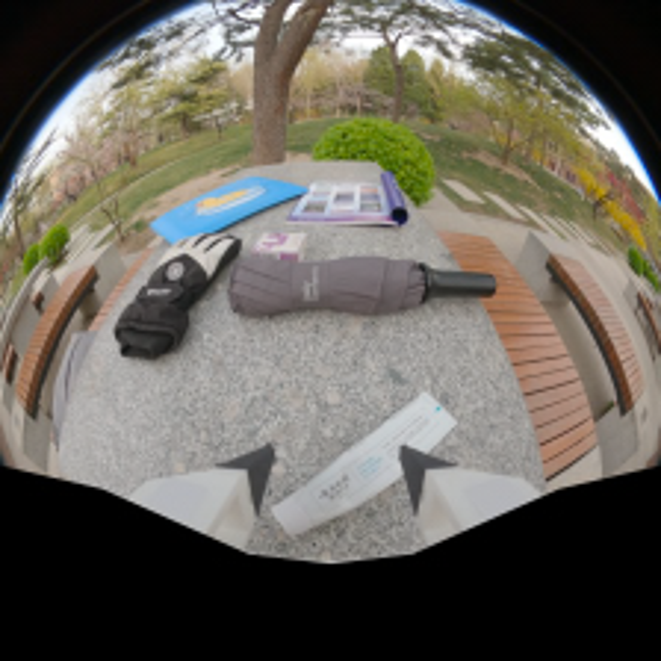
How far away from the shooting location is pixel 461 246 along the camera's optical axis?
1.04 m

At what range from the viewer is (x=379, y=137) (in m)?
1.36

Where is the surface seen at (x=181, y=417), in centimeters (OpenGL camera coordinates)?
(-13.9, -8.0, -20.2)

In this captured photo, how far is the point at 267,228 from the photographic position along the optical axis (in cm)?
43.9

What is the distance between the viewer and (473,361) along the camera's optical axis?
0.788 ft

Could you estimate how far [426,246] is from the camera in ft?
1.29

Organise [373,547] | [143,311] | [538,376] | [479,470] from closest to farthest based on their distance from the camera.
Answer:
1. [373,547]
2. [479,470]
3. [143,311]
4. [538,376]

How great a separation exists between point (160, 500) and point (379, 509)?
0.15m

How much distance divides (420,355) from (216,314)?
23.6 cm

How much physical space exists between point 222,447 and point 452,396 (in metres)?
0.21

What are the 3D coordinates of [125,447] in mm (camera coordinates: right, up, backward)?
(-205, -115, -173)

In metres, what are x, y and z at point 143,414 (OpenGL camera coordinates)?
(-0.190, -0.084, -0.200)

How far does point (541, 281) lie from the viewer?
4.014ft

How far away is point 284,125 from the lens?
2.05 metres

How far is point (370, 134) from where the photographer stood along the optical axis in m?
1.36

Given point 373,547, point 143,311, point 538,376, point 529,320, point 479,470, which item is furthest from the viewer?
point 529,320

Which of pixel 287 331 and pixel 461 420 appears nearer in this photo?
pixel 461 420

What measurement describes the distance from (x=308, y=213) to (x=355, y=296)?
29.0 centimetres

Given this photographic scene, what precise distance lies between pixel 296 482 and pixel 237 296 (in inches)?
7.38

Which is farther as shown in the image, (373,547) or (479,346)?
(479,346)

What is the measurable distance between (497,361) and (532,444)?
10.2cm

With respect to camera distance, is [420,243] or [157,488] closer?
[157,488]

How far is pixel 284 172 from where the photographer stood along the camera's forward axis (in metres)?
0.75
